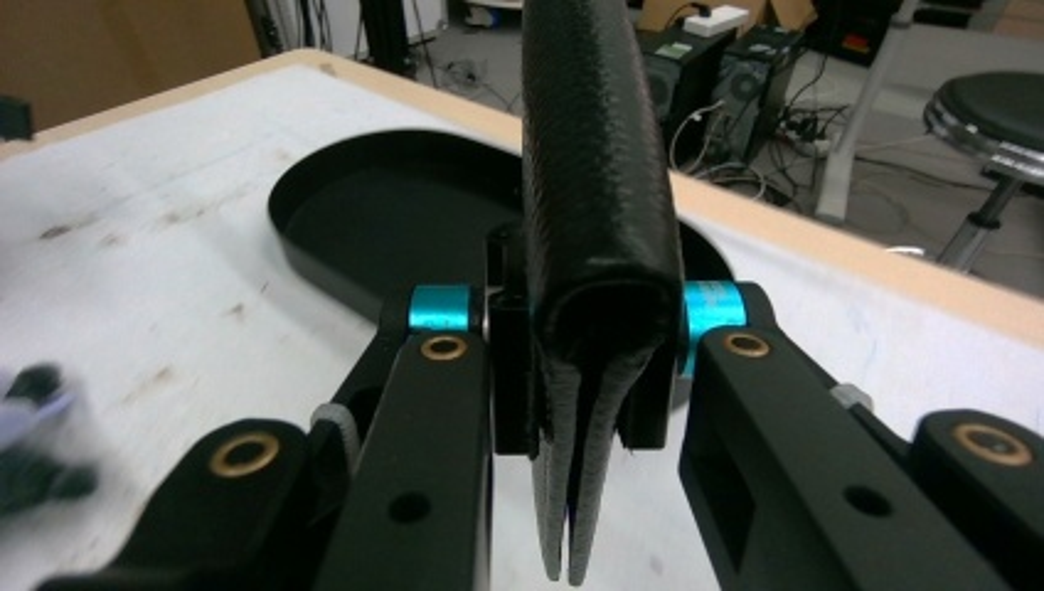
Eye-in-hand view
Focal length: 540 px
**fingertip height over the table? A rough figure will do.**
About 0.13 m

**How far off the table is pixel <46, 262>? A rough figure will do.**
About 0.00 m

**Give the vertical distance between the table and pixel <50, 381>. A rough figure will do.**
About 0.02 m

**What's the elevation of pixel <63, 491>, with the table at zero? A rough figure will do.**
About 0.02 m

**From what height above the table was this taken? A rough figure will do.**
About 0.21 m

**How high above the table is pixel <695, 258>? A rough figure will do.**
About 0.02 m

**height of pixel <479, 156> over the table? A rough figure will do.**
About 0.02 m

